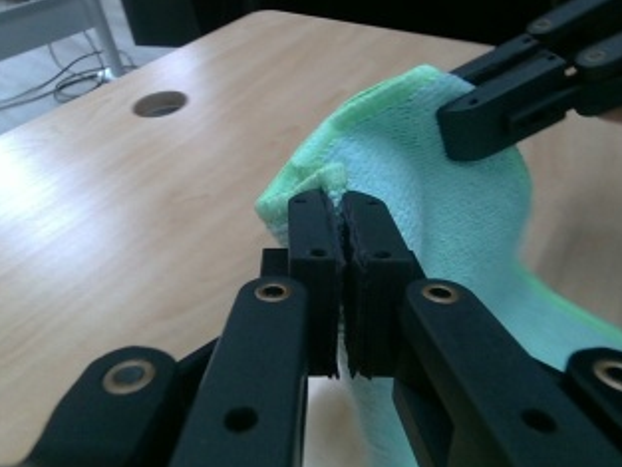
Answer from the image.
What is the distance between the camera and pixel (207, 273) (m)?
0.235 metres

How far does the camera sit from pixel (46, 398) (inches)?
7.4 inches

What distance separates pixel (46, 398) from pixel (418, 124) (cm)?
19.2 centimetres

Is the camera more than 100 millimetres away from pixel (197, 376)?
no

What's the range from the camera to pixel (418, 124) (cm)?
14.1 centimetres

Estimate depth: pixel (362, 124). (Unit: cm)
13.4 centimetres

